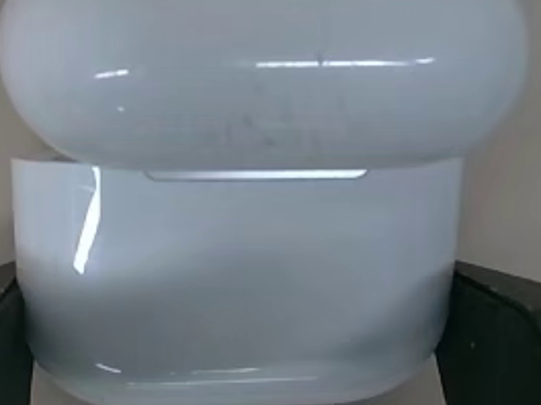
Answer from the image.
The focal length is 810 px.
Query: Given pixel (255, 107) and pixel (458, 305), return the one closer to the camera. Answer in a sentence.
Result: Of pixel (255, 107) and pixel (458, 305), the one in front from the camera's view is pixel (255, 107).
Query: From the camera's point of view, is the white case at (244, 170) more than 30 mm away? Reply YES or NO.
Result: YES
Query: distance from pixel (197, 381) to the white case at (244, 170)? Answer in a sentence.
Result: As the crow flies, pixel (197, 381) to the white case at (244, 170) is 24 mm.
Query: Distance of pixel (255, 107) relative to pixel (97, 48)? Answer in a sentence.
Result: Pixel (97, 48) and pixel (255, 107) are 15 mm apart.
Query: What distance is pixel (64, 383) from the camera at? Answer in a sentence.
Result: Pixel (64, 383) has a depth from the camera of 86 mm.
Query: From this vantage point, how far off is pixel (199, 129)? Answer in a sentence.
Result: The camera sees pixel (199, 129) at a depth of 73 mm.
